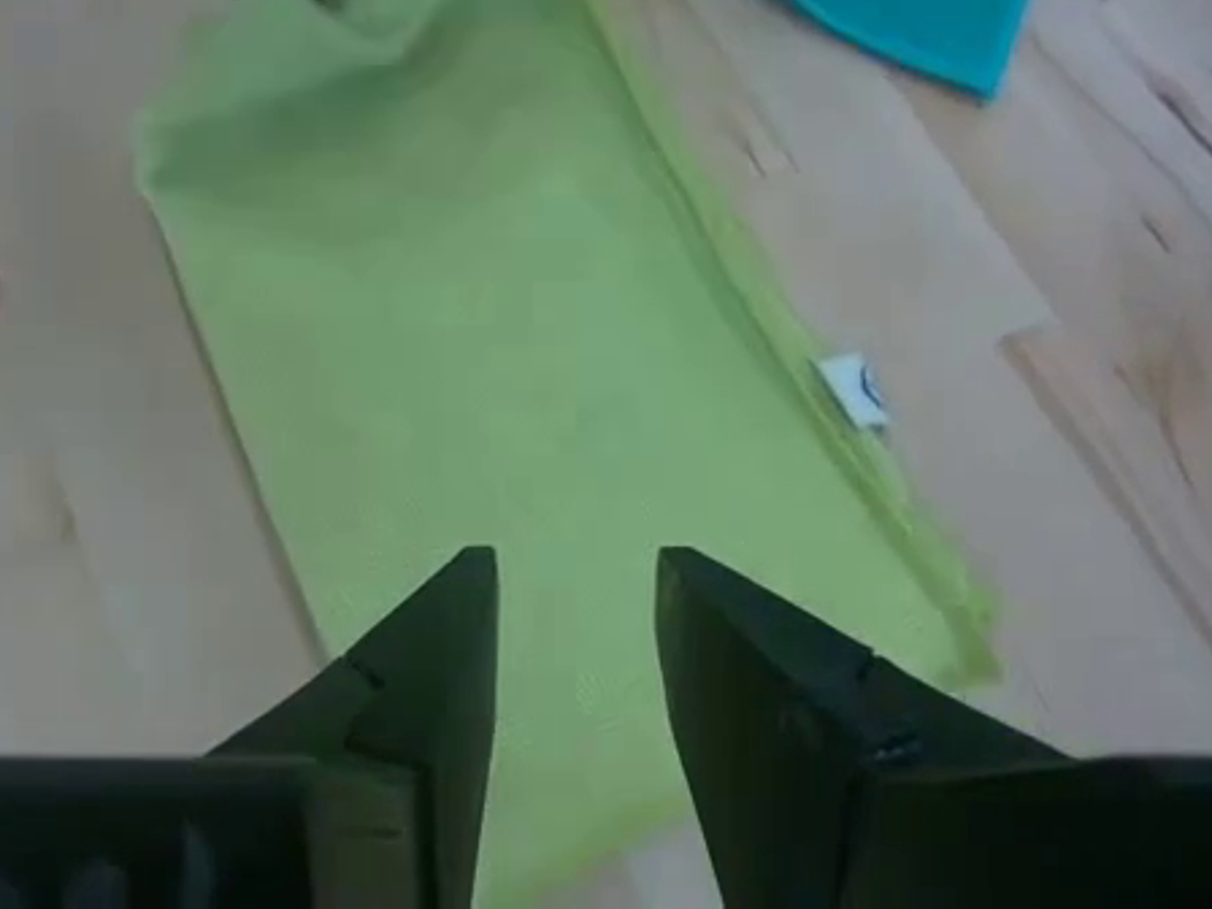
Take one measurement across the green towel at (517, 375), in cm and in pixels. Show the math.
Real span ≈ 14.9 cm
Edge pixels: (274, 520), (748, 239)
Apparent span = sqrt((748 - 274)^2 + (520 - 239)^2) = 551 px
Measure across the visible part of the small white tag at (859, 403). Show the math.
Real span ≈ 2.1 cm
Edge pixels: (838, 358), (872, 429)
Apparent span = sqrt((872 - 838)^2 + (429 - 358)^2) = 79 px
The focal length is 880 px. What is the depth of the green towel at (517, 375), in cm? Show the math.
Depth = focal length * real span / apparent span = 880 * 14.9 / 551 = 23.8 cm
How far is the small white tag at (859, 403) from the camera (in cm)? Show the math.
Depth = focal length * real span / apparent span = 880 * 2.1 / 79 = 23.4 cm
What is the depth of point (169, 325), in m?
0.227
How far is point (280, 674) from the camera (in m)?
0.201
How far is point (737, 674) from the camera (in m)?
0.078
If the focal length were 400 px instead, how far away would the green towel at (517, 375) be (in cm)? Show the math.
Depth = focal length * real span / apparent span = 400 * 14.9 / 551 = 10.8 cm
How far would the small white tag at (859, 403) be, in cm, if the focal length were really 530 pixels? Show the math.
Depth = focal length * real span / apparent span = 530 * 2.1 / 79 = 14.1 cm
